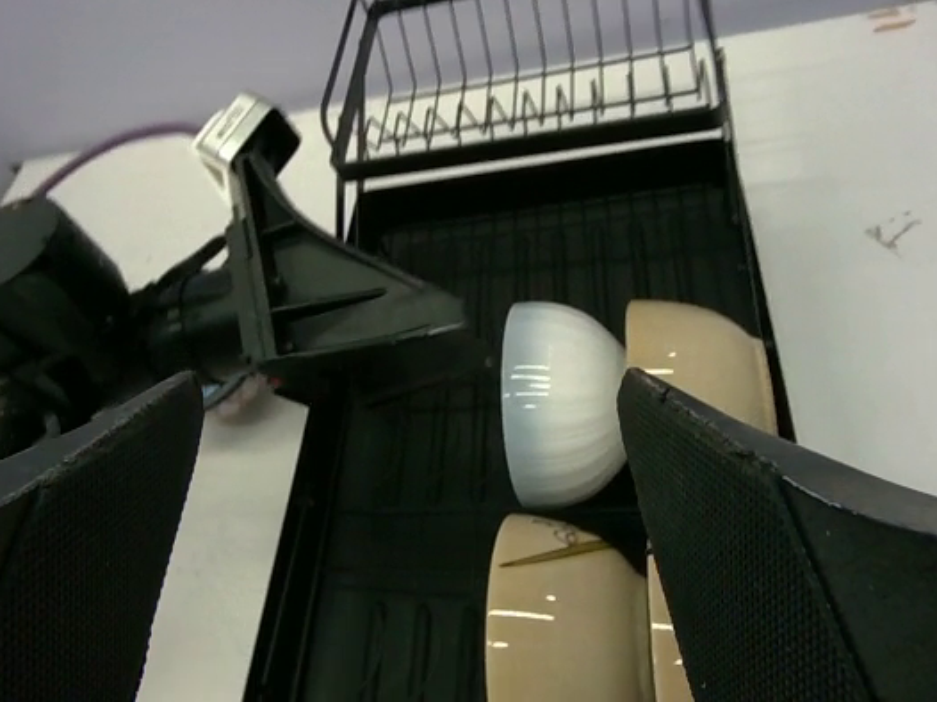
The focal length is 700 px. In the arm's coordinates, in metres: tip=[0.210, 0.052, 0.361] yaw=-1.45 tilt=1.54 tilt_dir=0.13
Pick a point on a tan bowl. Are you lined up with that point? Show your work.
Tan bowl: at (567, 620)
Spot straight below the gripper: (573, 596)
Offset right in the image ≈ -0.004 m
Offset up in the image ≈ -0.010 m
Image right, in the arm's axes = (cos(yaw), sin(yaw)) = (cos(-1.45), sin(-1.45)) = (0.121, -0.993)
Image up, in the arm's axes = (-sin(yaw), cos(yaw)) = (0.993, 0.121)
Move = offset right × image right + offset up × image up = -0.004 × (0.121, -0.993) + (-0.010) × (0.993, 0.121) = (-0.010, 0.003) m
New position = tip + move = (0.210, 0.052) + (-0.010, 0.003) = (0.200, 0.055) m
Length of the move = √((-0.010)² + 0.003²) = 0.010 m
Lined up (within 0.02 m)? 0.010 < 0.02, so yes
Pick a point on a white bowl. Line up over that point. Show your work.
White bowl: at (563, 364)
Spot straight below the gripper: (573, 596)
Offset right in the image ≈ 0.010 m
Offset up in the image ≈ 0.108 m
Image right, in the arm's axes = (cos(yaw), sin(yaw)) = (cos(-1.45), sin(-1.45)) = (0.121, -0.993)
Image up, in the arm's axes = (-sin(yaw), cos(yaw)) = (0.993, 0.121)
Move = offset right × image right + offset up × image up = 0.010 × (0.121, -0.993) + 0.108 × (0.993, 0.121) = (0.108, 0.003) m
New position = tip + move = (0.210, 0.052) + (0.108, 0.003) = (0.318, 0.055) m
Length of the move = √(0.108² + 0.003²) = 0.108 m
Already lined up (within 0.02 m)? 0.108 ≥ 0.02, so no
